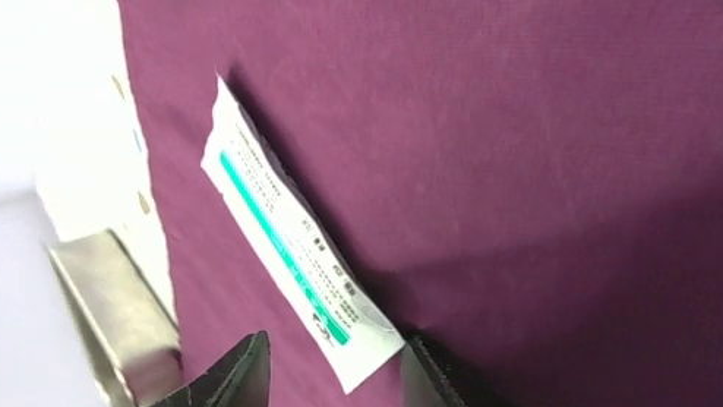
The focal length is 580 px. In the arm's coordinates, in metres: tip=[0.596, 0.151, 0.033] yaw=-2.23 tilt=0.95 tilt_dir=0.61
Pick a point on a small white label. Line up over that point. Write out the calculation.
Small white label: at (353, 334)
Going straight down, the gripper lands at: (361, 334)
Gap right in the image ≈ -0.004 m
Gap up in the image ≈ -0.002 m
Image right, in the arm's axes = (cos(yaw), sin(yaw)) = (cos(-2.23), sin(-2.23)) = (-0.612, -0.790)
Image up, in the arm's axes = (-sin(yaw), cos(yaw)) = (0.790, -0.612)
Move = gap right × image right + gap up × image up = -0.004 × (-0.612, -0.790) + (-0.002) × (0.790, -0.612) = (0.001, 0.004) m
Target = tip + move = (0.596, 0.151) + (0.001, 0.004) = (0.597, 0.155) m
Distance to move = √(0.001² + 0.004²) = 0.004 m
Lined up already (within 0.02 m)? 0.004 < 0.02, so yes
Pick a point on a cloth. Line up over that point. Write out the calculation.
Cloth: at (532, 119)
Going straight down, the gripper lands at: (361, 334)
Gap right in the image ≈ 0.038 m
Gap up in the image ≈ 0.071 m
Image right, in the arm's axes = (cos(yaw), sin(yaw)) = (cos(-2.23), sin(-2.23)) = (-0.612, -0.790)
Image up, in the arm's axes = (-sin(yaw), cos(yaw)) = (0.790, -0.612)
Move = gap right × image right + gap up × image up = 0.038 × (-0.612, -0.790) + 0.071 × (0.790, -0.612) = (0.033, -0.073) m
Target = tip + move = (0.596, 0.151) + (0.033, -0.073) = (0.629, 0.078) m
Distance to move = √(0.033² + (-0.073)²) = 0.080 m
Lined up already (within 0.02 m)? 0.080 ≥ 0.02, so no
